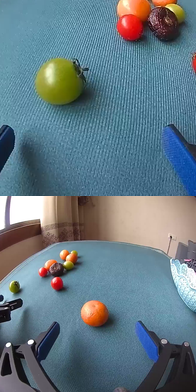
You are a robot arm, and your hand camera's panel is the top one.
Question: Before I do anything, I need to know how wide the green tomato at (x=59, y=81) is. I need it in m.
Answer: It's about 0.035 meters across.

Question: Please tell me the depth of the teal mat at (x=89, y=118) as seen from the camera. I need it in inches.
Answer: 5.1 inches, roughly.

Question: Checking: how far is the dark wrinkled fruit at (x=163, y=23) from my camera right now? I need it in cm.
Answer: Somewhere near 17.5 centimeters.

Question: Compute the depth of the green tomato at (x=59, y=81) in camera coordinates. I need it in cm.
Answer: 11.3 centimeters, roughly.

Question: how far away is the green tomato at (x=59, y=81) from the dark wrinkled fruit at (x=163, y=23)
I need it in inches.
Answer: Somewhere around 5.1 inches.

